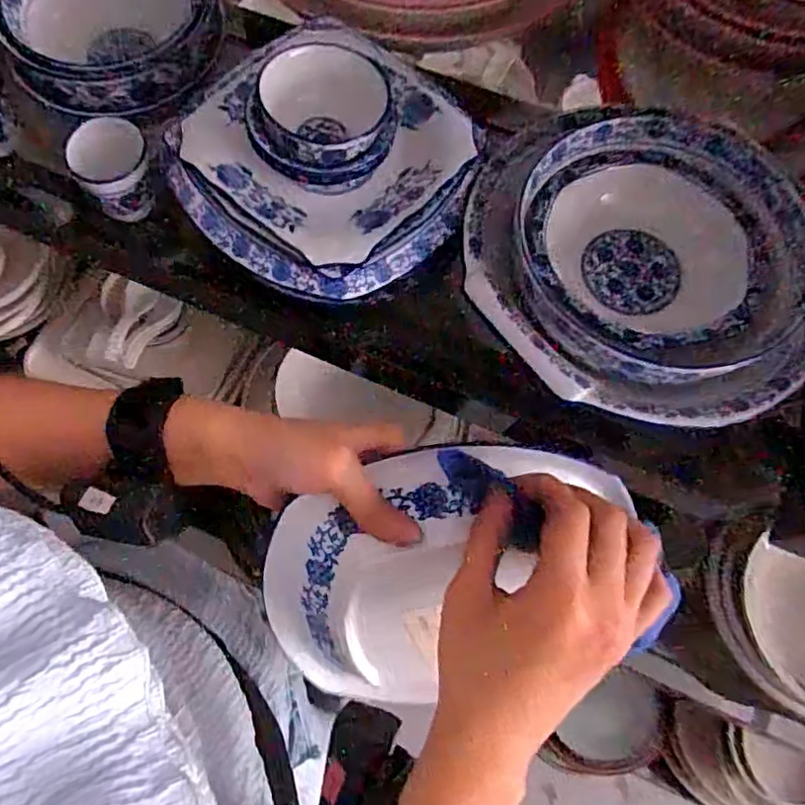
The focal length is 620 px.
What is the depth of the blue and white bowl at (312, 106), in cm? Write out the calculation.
Edges: (245, 114), (396, 114)
True span ~ 11.6 cm
Apparent span = 396 - 245 = 151 px
Distance = focal length * true span / apparent span = 620 * 11.6 / 151 = 47.6 cm
